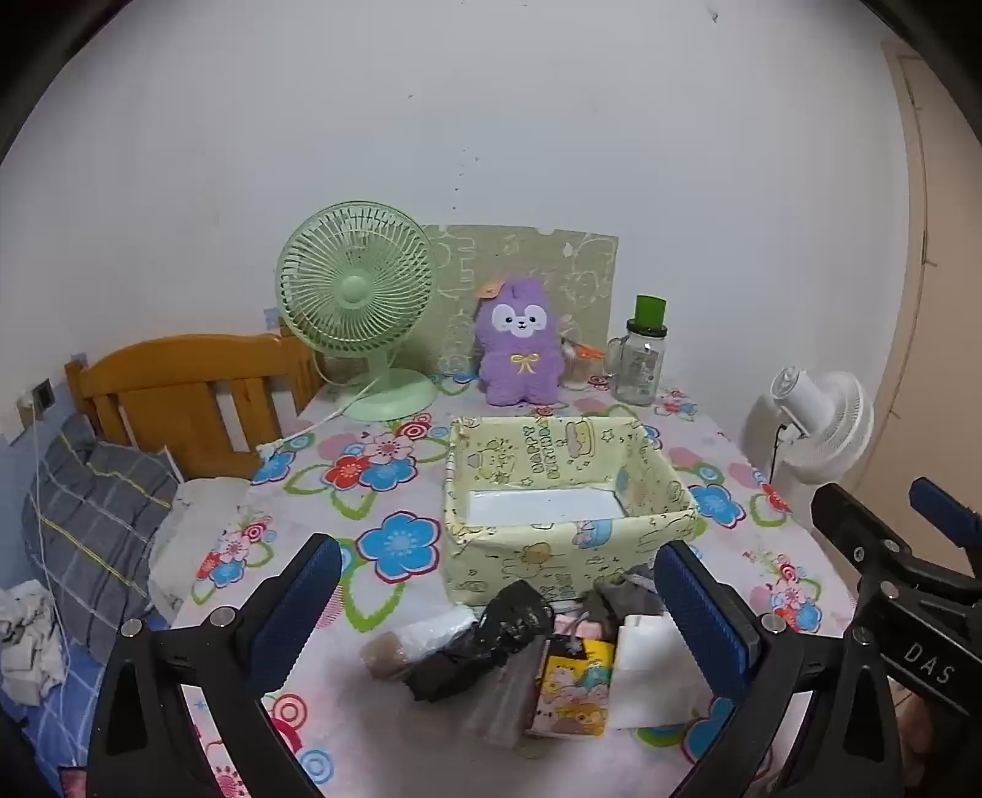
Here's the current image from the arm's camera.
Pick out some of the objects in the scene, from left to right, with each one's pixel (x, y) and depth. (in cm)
1. green desk fan: [355, 278]; 40.8 cm
2. clear plastic bag: [505, 698]; 21.8 cm
3. purple plush toy: [522, 358]; 58.7 cm
4. yellow cartoon pouch: [561, 561]; 25.7 cm
5. yellow cartoon pouch: [572, 701]; 19.5 cm
6. beige patterned board: [576, 270]; 64.2 cm
7. white paper: [657, 681]; 18.9 cm

